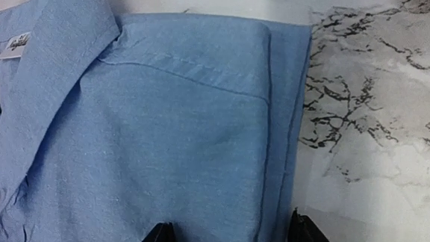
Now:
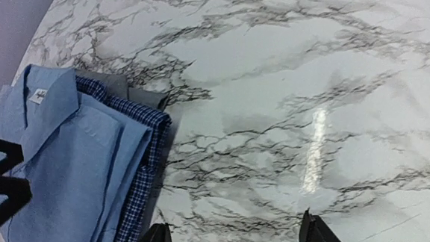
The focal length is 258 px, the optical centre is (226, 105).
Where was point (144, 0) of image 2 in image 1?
out of view
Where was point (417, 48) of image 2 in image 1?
out of view
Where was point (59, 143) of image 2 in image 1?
moved
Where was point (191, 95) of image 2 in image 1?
out of view
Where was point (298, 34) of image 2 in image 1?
out of view
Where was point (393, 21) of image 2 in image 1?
out of view
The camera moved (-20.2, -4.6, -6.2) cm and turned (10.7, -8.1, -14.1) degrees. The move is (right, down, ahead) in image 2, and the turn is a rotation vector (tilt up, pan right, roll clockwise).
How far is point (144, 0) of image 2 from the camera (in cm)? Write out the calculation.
Match in image 1: out of view, so can't triangulate
Estimated depth ≈ 39.1 cm
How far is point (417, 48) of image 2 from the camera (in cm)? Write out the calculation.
Match in image 1: out of view, so can't triangulate
Estimated depth ≈ 22.4 cm
